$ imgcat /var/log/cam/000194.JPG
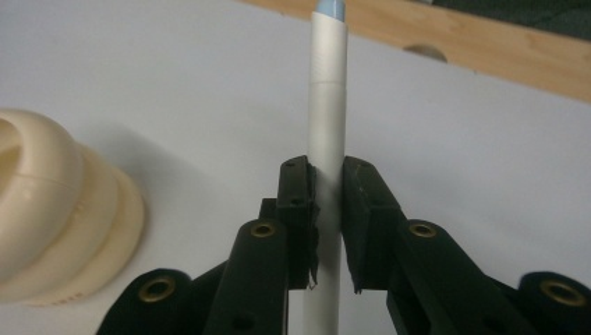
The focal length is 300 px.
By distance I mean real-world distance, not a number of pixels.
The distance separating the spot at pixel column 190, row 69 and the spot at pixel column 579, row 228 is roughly three hundred thirty-nine millimetres.
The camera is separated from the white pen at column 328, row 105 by eighty-nine millimetres.
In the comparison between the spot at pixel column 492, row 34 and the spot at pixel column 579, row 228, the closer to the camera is the spot at pixel column 579, row 228.
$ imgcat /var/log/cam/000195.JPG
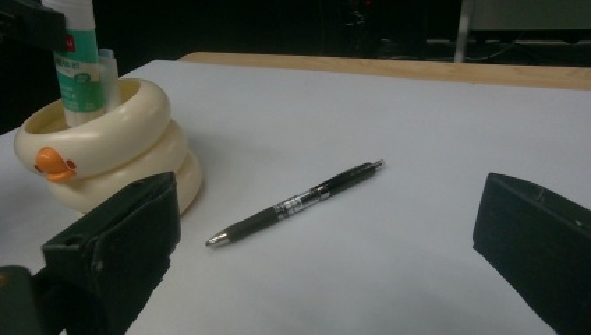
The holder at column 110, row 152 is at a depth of one hundred ninety millimetres.
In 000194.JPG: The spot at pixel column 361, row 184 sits eighty-two millimetres from the camera.
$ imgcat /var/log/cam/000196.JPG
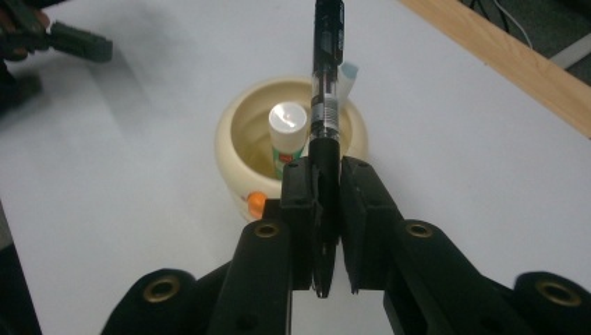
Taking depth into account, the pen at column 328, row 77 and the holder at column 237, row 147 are ninety-seven millimetres apart.
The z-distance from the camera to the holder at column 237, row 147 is one hundred ninety-nine millimetres.
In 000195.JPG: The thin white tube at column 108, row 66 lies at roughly two hundred eleven millimetres from the camera.
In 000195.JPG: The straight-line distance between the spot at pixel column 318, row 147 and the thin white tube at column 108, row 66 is one hundred seventy-nine millimetres.
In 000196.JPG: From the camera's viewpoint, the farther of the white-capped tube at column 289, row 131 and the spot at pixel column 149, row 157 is the spot at pixel column 149, row 157.
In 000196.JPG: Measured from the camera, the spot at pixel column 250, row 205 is one hundred eighty-one millimetres away.
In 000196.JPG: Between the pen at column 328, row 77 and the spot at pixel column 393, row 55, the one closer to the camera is the pen at column 328, row 77.
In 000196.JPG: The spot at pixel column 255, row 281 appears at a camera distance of fifty-seven millimetres.
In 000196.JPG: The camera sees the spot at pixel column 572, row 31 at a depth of one thousand two hundred ninety-five millimetres.
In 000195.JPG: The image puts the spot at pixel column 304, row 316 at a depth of one hundred seventy millimetres.
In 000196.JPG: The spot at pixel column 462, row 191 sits two hundred eighty-one millimetres from the camera.
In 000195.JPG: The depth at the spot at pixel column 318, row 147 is two hundred eighty-eight millimetres.
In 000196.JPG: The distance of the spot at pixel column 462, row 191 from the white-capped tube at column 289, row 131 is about one hundred eighty-eight millimetres.
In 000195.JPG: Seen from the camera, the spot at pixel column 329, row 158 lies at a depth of two hundred seventy-three millimetres.
